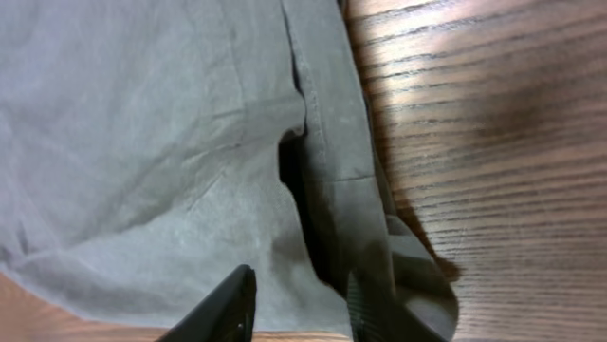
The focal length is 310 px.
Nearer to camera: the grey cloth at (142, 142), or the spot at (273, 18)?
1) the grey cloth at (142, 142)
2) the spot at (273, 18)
2
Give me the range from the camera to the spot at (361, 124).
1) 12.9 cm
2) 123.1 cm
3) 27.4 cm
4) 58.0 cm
1
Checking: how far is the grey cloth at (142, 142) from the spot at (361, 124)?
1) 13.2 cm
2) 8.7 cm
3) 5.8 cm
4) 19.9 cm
1
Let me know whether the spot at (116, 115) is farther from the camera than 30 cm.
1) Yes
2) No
2
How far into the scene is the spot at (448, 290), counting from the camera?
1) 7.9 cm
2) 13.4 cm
2
